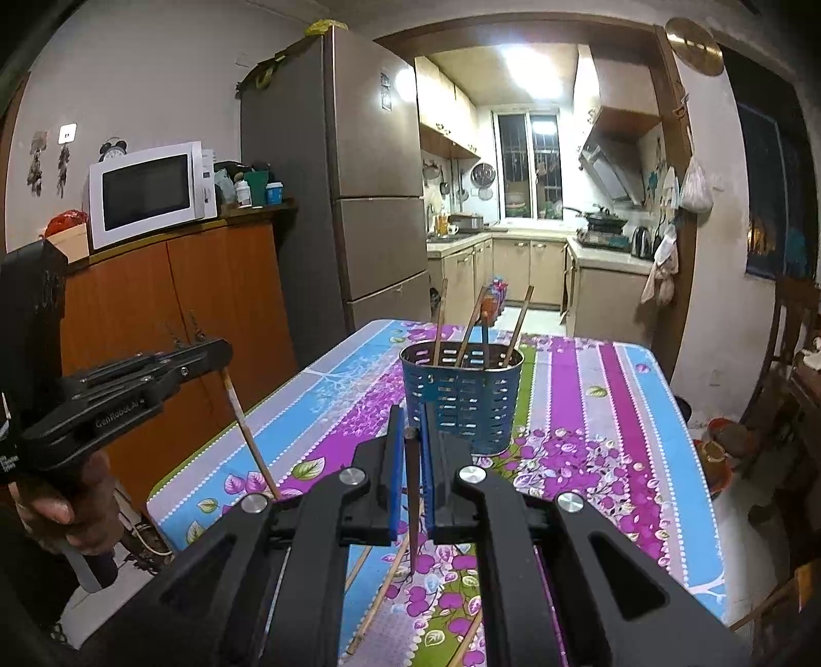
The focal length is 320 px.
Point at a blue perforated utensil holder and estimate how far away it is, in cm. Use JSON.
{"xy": [474, 401], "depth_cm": 37.3}
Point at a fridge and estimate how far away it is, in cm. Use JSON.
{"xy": [334, 128], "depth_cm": 82.5}
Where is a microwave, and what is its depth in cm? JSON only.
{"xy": [178, 183], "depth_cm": 60.7}
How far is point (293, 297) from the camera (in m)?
1.189
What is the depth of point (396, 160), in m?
1.131
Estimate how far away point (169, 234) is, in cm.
64.5
